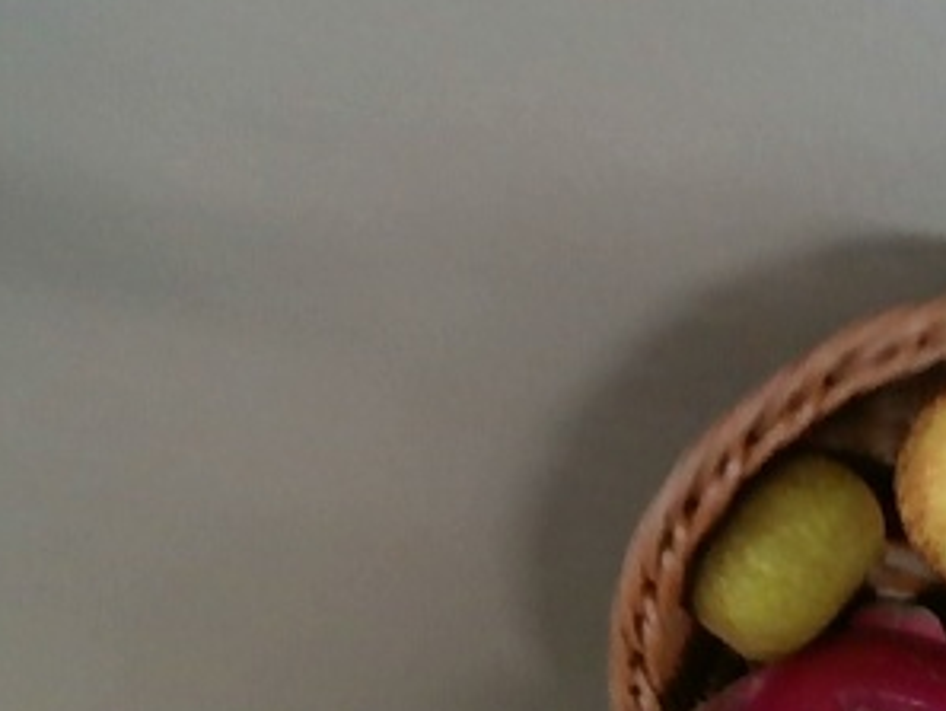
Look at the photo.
- Which side edge of the image, left or right, would the yellow-green fruit at (794, 549) reach first if pushed sideways along the shortest route out?
- Right.
- Would pulling the yellow-green fruit at (794, 549) to the right bring it closer to the centre of the photo?
- No.
